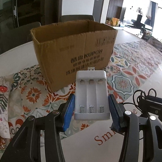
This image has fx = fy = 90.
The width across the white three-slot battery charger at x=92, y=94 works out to 5 cm.
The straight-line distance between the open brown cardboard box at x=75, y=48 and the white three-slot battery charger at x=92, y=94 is 11 cm.
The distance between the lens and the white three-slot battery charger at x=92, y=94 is 12 cm.
